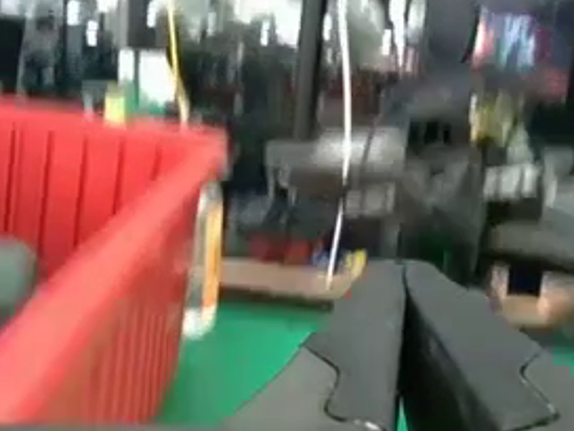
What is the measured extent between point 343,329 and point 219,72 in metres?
3.584

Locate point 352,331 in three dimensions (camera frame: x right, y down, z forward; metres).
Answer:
(0.008, 0.014, 0.081)

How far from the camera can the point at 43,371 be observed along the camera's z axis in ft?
0.503

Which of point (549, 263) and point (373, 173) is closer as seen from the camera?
point (373, 173)

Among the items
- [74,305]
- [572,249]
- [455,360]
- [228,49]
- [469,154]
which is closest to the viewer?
[455,360]

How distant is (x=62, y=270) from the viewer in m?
0.632

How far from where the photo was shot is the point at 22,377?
0.148m

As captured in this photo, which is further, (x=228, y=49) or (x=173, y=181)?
(x=228, y=49)

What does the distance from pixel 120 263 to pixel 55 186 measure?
415 mm

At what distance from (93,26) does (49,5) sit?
9.90 inches

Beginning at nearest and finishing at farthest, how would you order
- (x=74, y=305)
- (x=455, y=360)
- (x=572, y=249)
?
(x=455, y=360)
(x=74, y=305)
(x=572, y=249)

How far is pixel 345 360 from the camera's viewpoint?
7.3 cm

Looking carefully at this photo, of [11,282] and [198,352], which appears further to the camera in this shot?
[198,352]

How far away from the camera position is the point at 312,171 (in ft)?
4.029

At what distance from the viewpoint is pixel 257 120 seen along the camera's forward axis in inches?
141.44

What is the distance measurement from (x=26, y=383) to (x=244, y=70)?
11.483 ft

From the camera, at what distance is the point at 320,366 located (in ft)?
0.234

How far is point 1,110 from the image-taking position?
0.615m

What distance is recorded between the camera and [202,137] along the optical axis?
601 mm

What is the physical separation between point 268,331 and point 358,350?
673mm

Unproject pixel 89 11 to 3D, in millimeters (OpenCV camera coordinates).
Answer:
(-1024, -1062, 3539)

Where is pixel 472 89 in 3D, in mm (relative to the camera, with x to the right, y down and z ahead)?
(178, -121, 639)

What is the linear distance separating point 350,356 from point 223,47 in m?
3.589
